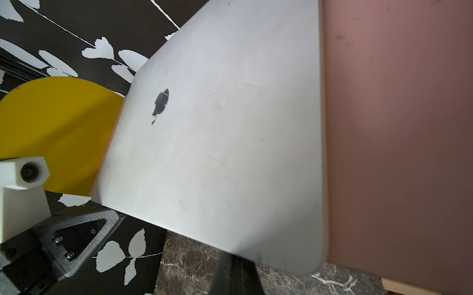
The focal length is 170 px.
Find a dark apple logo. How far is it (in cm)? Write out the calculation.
Position in the image: (161, 100)
Edges: (152, 124), (166, 88)
Size in pixels = √((166 - 152)² + (124 - 88)²) = 39 px
Actual size ≈ 4.2 cm
Depth = focal length · actual size / size in pixels = 170 · 4.2 / 39 = 18.3 cm
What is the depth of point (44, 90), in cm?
27.3
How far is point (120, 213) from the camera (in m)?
0.190
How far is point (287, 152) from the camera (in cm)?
7.5
